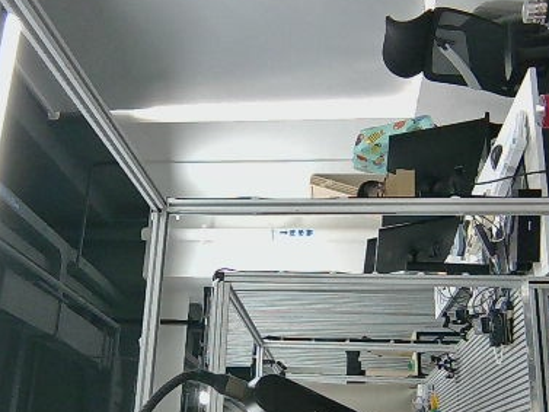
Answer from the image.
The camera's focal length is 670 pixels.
(1) What's the camera depth reading for the spot at pixel 430,277, in m? Roughly is fine. Just the number.
Solution: 2.1
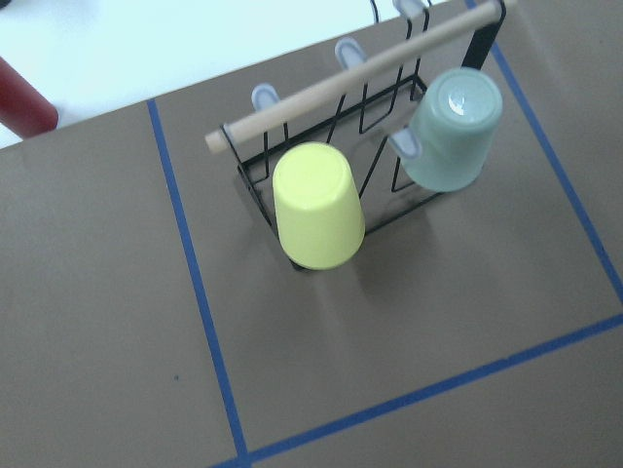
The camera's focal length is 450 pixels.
(2) What's the camera depth reading for the spot at pixel 462,140, in m? Roughly is fine. Just the number.
Solution: 0.3
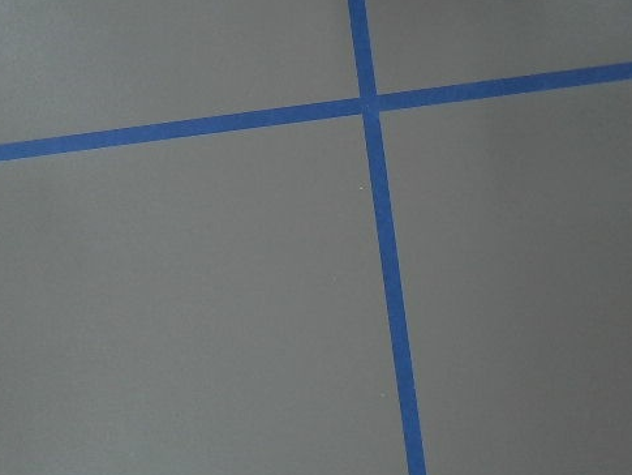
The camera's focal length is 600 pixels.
(3) What's the camera depth reading for the spot at pixel 379,265, in m? Roughly is fine. Just the number.
Solution: 0.4
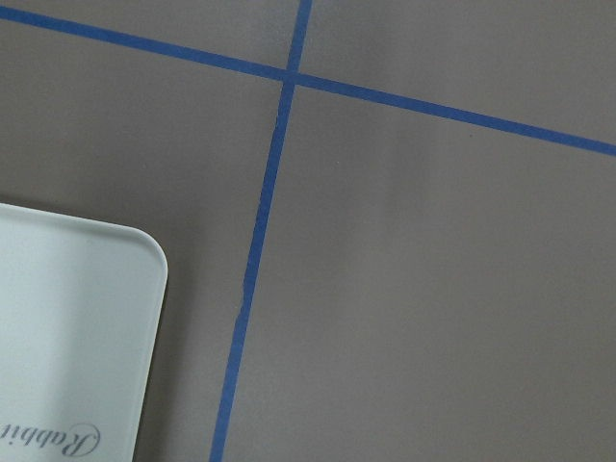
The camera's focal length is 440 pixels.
(4) What's the camera depth reading for the spot at pixel 90,146, in m? Roughly is fine. Just the number.
Solution: 0.4
